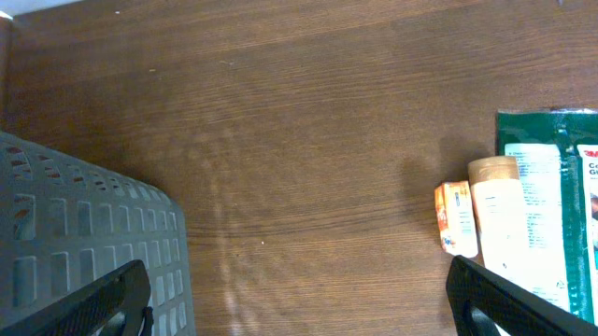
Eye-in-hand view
Find: distance between gripper tips and the grey perforated basket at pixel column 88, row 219.
=> ~20.1 cm.
